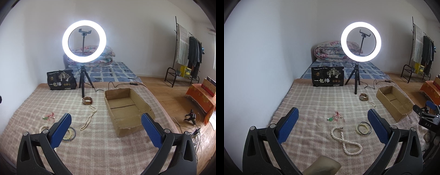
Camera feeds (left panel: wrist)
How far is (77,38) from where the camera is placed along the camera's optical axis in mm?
1405

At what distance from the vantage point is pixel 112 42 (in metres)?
1.49

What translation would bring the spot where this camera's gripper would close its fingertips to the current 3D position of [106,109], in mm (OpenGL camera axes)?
(-1, -66, -290)

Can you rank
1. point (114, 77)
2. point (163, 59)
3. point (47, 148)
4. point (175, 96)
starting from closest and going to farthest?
point (47, 148) → point (114, 77) → point (175, 96) → point (163, 59)

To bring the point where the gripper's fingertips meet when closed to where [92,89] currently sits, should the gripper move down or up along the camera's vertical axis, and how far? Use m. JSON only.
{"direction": "up", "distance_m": 0.034}

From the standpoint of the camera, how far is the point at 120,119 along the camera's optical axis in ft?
1.15

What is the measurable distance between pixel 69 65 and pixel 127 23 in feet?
4.64

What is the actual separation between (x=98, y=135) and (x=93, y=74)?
74.0 centimetres

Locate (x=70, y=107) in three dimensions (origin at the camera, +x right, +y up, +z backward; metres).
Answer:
(-0.196, -0.101, -0.415)

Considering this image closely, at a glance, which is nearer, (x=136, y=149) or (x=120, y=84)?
(x=136, y=149)

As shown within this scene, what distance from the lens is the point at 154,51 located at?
1.54 metres

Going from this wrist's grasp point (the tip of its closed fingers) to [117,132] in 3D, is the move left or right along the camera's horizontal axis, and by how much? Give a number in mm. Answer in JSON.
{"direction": "right", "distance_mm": 40}

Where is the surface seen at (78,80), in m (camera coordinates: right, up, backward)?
(-0.258, 0.090, -0.755)

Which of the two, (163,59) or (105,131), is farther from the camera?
(163,59)

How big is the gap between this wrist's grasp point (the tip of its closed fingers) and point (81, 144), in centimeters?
22.1

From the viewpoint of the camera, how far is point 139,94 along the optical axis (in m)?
0.55

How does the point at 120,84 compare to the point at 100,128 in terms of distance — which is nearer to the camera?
the point at 100,128

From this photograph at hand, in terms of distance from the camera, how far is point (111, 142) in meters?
0.26

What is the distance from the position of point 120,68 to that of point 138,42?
877mm

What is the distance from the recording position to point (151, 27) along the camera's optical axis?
1.26 m

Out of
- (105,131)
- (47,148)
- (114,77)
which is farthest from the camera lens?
(114,77)

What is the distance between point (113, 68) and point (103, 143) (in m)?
1.08

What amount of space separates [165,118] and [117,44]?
159.4 centimetres

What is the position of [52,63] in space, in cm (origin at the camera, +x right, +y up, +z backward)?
(-65.8, 31.9, -82.8)

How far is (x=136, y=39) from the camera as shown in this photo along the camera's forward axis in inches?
56.70

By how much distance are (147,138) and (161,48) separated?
6.759 ft

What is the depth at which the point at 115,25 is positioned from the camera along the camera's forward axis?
1.30 m
